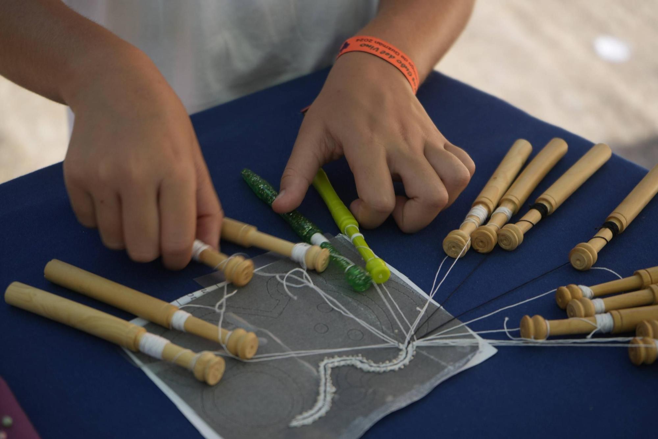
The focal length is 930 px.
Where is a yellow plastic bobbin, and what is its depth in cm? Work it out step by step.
Position in the image: (350, 227)
Edge pixels: (316, 175), (384, 281)
Size in the image = sqrt((384 - 316)^2 + (281 - 175)^2) = 126 px
Physical size: about 6.4 cm
Depth = focal length * physical size / size in the image = 930 * 6.4 / 126 = 47.2 cm
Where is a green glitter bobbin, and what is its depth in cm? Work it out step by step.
Position in the image: (310, 232)
Edge pixels: (242, 170), (367, 287)
Size in the image = sqrt((367 - 242)^2 + (287 - 170)^2) = 171 px
Physical size: about 8.6 cm
Depth = focal length * physical size / size in the image = 930 * 8.6 / 171 = 46.8 cm
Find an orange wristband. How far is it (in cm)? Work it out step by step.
Position in the image: (383, 55)
Edge pixels: (348, 38), (417, 73)
Size in the image = sqrt((417 - 348)^2 + (73 - 38)^2) = 77 px
Physical size: about 4.4 cm
Depth = focal length * physical size / size in the image = 930 * 4.4 / 77 = 53.1 cm
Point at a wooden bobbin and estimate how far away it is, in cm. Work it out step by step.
Position in the image: (109, 329)
Edge pixels: (6, 290), (221, 373)
Size in the image = sqrt((221 - 6)^2 + (373 - 290)^2) = 230 px
Physical size: about 10.1 cm
Depth = focal length * physical size / size in the image = 930 * 10.1 / 230 = 40.8 cm
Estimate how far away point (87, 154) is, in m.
0.410
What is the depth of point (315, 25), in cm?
61.6
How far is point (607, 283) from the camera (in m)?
0.449
